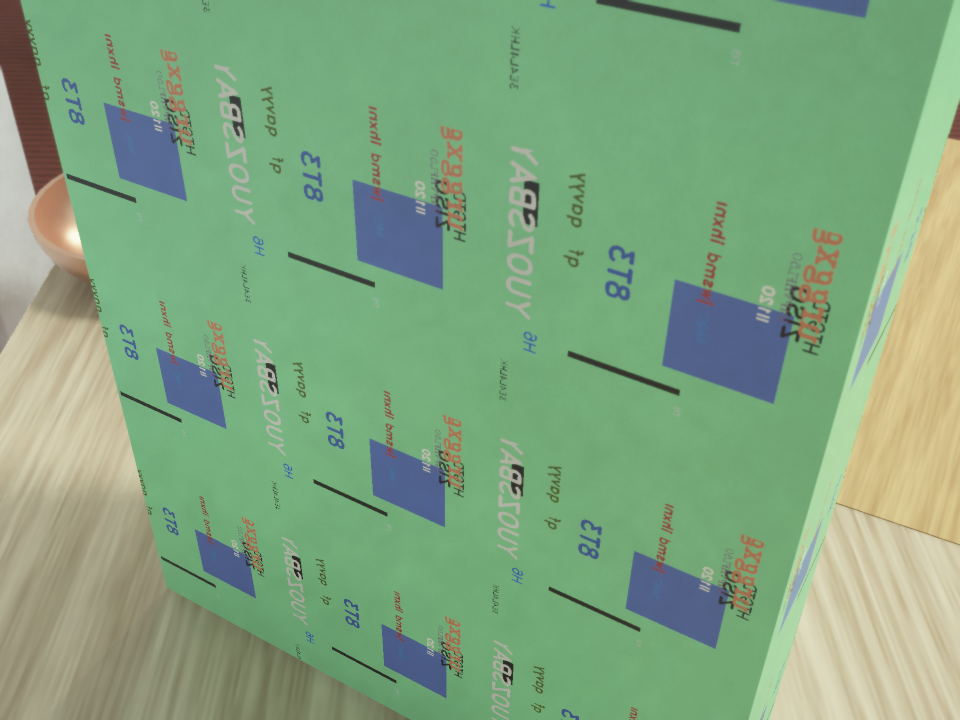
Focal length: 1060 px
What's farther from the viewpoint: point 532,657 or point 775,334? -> Point 532,657.
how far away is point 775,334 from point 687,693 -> 112 mm.
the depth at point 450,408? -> 256 mm.
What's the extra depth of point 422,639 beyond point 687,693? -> 51 mm.
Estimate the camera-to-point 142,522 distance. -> 416 mm.
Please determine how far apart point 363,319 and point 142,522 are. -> 205 mm.
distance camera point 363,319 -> 255 mm.
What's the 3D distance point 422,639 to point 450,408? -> 95 mm.
